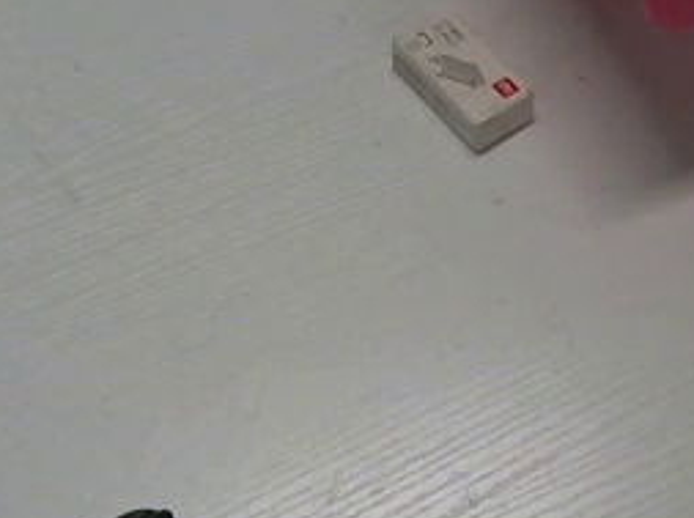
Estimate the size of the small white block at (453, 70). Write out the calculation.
True size ≈ 5.6 cm
Edge pixels: (415, 32), (514, 131)
Size in the image = √((514 − 415)² + (131 − 32)²) = 140 px
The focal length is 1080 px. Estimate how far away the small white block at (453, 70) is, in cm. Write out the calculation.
Distance from the camera = focal length × true size / size in the image = 1080 × 5.6 / 140 = 43.2 cm
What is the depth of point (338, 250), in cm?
40.8
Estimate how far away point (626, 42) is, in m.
0.454
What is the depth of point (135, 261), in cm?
40.1
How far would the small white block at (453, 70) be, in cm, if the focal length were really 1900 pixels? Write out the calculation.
Distance from the camera = focal length × true size / size in the image = 1900 × 5.6 / 140 = 76.0 cm
